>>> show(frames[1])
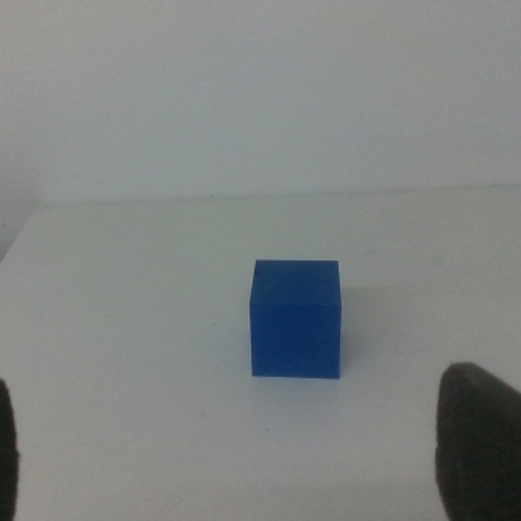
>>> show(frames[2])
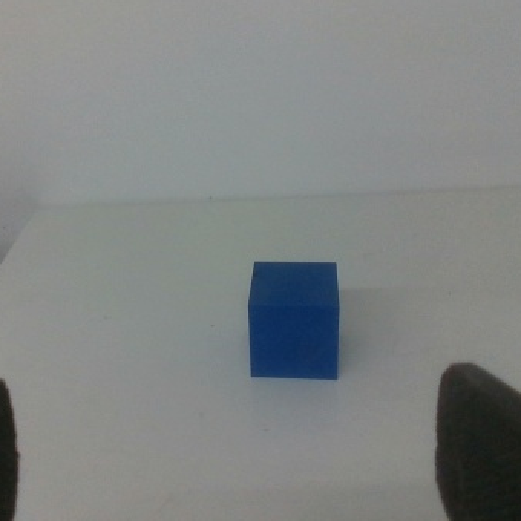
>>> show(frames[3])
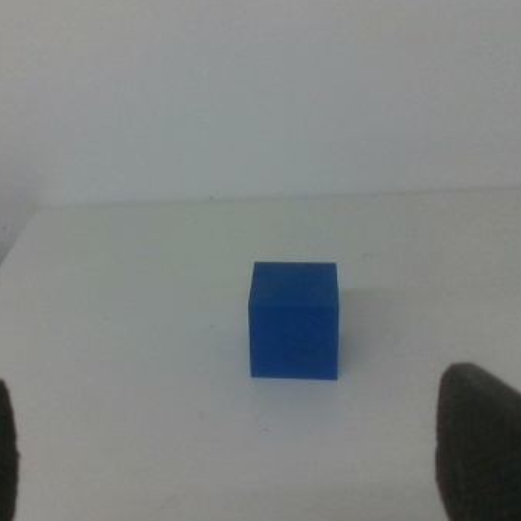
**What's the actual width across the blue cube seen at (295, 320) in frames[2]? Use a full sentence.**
The blue cube seen at (295, 320) in frames[2] has a width of 4.9 cm.

